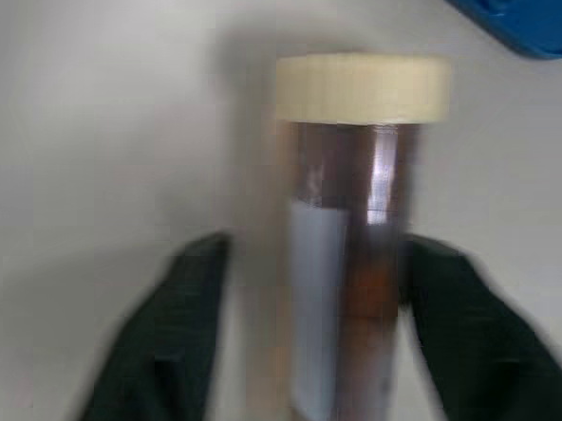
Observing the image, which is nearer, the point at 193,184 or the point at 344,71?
the point at 344,71

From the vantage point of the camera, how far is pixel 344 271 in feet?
0.27

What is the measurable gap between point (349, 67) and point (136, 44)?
0.168 ft

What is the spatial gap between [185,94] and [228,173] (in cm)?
2.2

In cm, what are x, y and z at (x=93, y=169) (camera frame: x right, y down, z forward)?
(-4.7, -1.0, 9.4)

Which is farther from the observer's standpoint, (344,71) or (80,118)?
(80,118)

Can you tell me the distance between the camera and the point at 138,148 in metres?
0.09

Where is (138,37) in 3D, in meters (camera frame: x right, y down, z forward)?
(-0.033, -0.040, 0.087)

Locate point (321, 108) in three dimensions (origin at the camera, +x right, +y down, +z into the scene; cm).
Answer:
(0.8, -2.0, 7.3)

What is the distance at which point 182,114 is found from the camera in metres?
0.09

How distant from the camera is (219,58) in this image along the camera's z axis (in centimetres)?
8.9

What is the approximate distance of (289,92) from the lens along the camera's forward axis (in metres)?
0.08

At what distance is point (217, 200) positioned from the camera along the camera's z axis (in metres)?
0.10

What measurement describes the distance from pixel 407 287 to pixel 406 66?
52mm

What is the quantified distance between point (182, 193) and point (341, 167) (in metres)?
0.04

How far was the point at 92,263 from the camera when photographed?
9.9 cm

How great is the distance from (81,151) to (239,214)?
0.139 ft

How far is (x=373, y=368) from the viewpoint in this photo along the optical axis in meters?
0.09

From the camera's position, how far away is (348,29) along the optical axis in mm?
90

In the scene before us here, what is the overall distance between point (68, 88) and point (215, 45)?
0.04 meters
